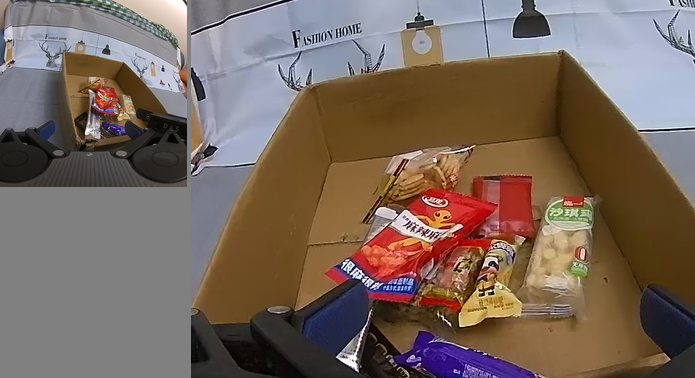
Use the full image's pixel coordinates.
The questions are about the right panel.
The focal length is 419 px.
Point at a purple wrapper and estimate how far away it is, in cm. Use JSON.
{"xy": [465, 364], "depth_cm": 23.1}
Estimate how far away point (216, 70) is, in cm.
56.9
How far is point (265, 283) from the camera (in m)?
0.261
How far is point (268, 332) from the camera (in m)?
0.074
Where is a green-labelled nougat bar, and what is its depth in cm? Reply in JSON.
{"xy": [561, 253], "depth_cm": 29.2}
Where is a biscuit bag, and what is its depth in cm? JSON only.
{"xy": [426, 172], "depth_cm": 35.5}
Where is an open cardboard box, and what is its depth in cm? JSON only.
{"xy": [654, 169], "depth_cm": 25.6}
